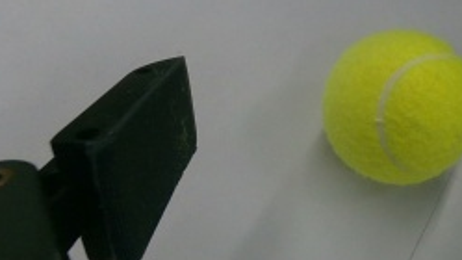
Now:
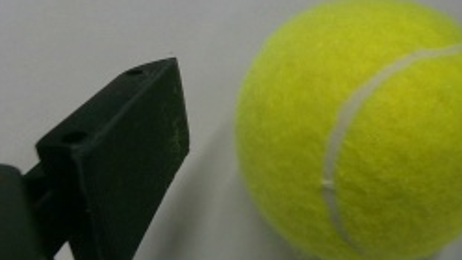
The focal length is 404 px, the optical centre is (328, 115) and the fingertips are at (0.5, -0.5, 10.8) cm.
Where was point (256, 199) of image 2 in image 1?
[337, 137]
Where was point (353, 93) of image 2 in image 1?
[392, 75]
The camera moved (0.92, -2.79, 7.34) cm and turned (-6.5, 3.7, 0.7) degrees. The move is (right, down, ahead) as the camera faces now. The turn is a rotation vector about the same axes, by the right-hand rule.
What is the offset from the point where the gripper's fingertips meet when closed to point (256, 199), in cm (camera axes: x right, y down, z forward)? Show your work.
Same point in image 1: (337, 137)
Lens distortion: small
Without the rotation = (337, 137) rotated by (6.5, -3.7, -0.7) degrees = (311, 91)
Shift in y = 91 - 199 = -108 px
Pixels from centre = 91 - 115 = -24 px
Depth = (focal length * move down - pixels from centre * move ahead) / shift = (404 * (-2.79) - (-24) * 7.34) / (-108) = (-1127.16 - (-176.16)) / (-108) = -951 / (-108) = 8.8 cm
Right of the camera = (x - centre x) * depth / focal length = (256 - 328) * 8.8 / 404 = -1.6 cm
Down from the camera = (y - centre y) * depth / focal length = (199 - 115) * 8.8 / 404 = 1.8 cm
Offset = (right, down, depth) - fingertips = (-1.6, 1.8, 8.8) - (0.5, -0.5, 10.8) = (-2.1, 2.3, -2.0) cm
Between the fingers? maybe
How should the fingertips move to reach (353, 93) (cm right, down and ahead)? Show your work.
Same point in image 1: (392, 75)
Lens distortion: small
Without the rotation = (392, 75) rotated by (6.5, -3.7, -0.7) degrees = (366, 28)
Shift in y = 28 - 93 = -65 px
Pixels from centre = 28 - 115 = -87 px
Depth = (focal length * move down - pixels from centre * move ahead) / shift = (404 * (-2.79) - (-87) * 7.34) / (-65) = (-1127.16 - (-638.58)) / (-65) = -488.58 / (-65) = 7.5 cm
Right of the camera = (x - centre x) * depth / focal length = (353 - 328) * 7.5 / 404 = 0.5 cm
Down from the camera = (y - centre y) * depth / focal length = (93 - 115) * 7.5 / 404 = -0.4 cm
Offset = (right, down, depth) - fingertips = (0.5, -0.4, 7.5) - (0.5, -0.5, 10.8) = (0.0, 0.1, -3.3) cm
Between the fingers? maybe
